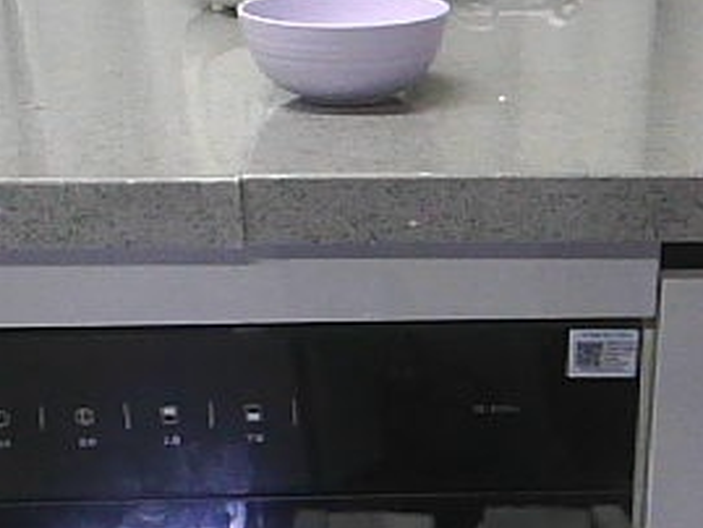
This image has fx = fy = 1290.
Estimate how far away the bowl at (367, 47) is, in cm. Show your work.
Actual size ≈ 11.5 cm
Opposite edges: (249, 47), (437, 47)
Size in the image = 437 − 249 = 188 px
Distance from the camera = focal length × actual size / size in the image = 1290 × 11.5 / 188 = 78.9 cm
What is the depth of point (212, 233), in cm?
68.5
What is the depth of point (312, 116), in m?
0.790
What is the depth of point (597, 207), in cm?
69.0
